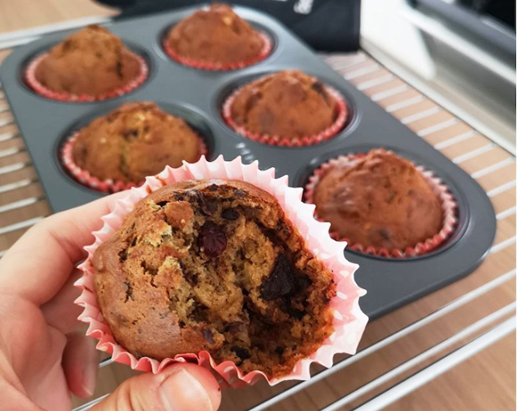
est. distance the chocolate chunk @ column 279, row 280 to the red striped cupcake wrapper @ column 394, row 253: 89 millimeters
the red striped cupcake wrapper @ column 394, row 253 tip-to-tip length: 59 millimeters
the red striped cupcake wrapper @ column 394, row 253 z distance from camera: 293 millimeters
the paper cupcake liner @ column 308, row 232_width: 79 millimeters
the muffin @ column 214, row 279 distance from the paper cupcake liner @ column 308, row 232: 31 millimeters
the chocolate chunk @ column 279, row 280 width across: 8 millimeters
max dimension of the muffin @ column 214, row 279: 73 millimeters
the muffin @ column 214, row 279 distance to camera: 216 millimeters
